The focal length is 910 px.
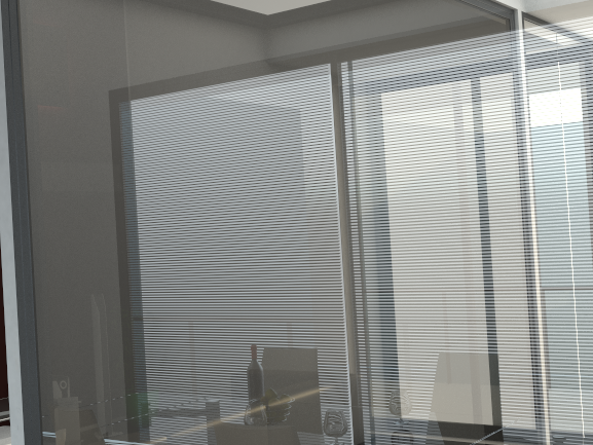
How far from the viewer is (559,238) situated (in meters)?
1.42

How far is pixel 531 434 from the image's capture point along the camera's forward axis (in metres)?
1.45

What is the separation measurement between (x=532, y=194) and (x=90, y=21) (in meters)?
1.10

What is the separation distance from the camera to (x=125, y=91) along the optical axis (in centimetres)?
198

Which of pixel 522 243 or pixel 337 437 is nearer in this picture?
pixel 522 243

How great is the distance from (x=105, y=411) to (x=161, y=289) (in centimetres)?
33

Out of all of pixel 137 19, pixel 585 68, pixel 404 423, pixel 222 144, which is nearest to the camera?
pixel 585 68

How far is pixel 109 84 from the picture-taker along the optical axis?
2006 mm

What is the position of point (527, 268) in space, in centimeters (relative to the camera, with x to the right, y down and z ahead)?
(37, 7, 145)

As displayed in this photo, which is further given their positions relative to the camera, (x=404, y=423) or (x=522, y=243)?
(x=404, y=423)

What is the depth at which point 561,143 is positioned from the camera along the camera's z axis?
141 centimetres

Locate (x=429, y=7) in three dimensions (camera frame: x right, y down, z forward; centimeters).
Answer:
(23, -37, 154)

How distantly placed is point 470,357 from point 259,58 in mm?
695

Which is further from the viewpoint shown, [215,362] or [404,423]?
[215,362]

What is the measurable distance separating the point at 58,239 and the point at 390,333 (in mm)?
896

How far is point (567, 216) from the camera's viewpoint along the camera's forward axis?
55.5 inches

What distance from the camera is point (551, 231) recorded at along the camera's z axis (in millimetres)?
1426

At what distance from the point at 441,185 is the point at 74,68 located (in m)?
0.96

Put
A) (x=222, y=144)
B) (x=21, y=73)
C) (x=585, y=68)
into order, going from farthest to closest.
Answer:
(x=21, y=73) → (x=222, y=144) → (x=585, y=68)

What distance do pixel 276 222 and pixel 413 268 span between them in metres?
0.31

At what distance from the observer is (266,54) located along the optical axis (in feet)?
5.74

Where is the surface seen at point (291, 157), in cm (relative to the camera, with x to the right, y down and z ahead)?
(-1, -12, 172)

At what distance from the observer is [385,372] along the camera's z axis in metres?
1.61
